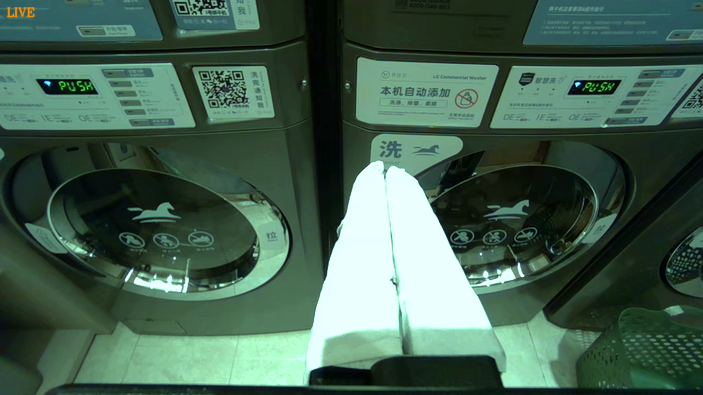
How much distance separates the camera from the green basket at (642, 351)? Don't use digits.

forty-four inches

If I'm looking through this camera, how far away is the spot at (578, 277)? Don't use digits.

forty-two inches

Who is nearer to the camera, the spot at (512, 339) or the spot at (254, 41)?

the spot at (254, 41)

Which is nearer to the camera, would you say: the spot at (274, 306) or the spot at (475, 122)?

the spot at (475, 122)

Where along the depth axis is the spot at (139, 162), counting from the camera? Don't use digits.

twenty-four inches

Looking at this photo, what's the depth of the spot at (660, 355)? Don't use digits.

forty-three inches

